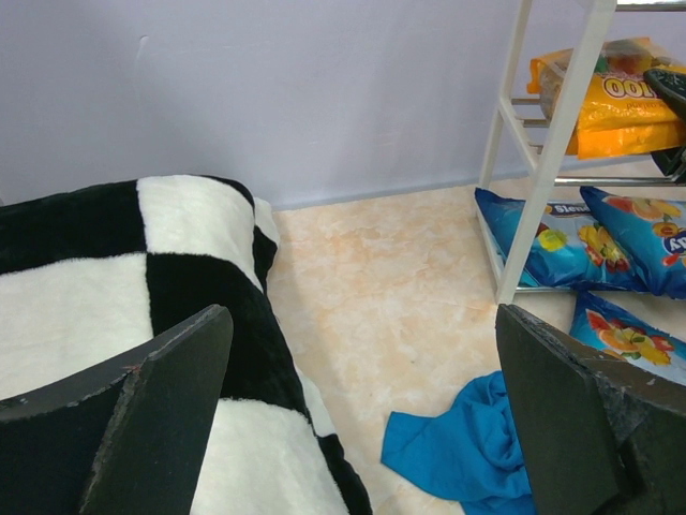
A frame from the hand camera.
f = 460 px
Between the spot at (321, 280) and the spot at (6, 252), the one closer to the camera is the spot at (6, 252).
Between the spot at (98, 382) and the spot at (659, 216), the one closer to the camera is the spot at (98, 382).
Between the spot at (194, 424) and the spot at (512, 288), the one closer to the camera is the spot at (194, 424).
Judging by eye, the spot at (56, 477) is 6.7 cm from the camera.
The distance from the spot at (6, 252) to the spot at (512, 288) is 51.2 cm.
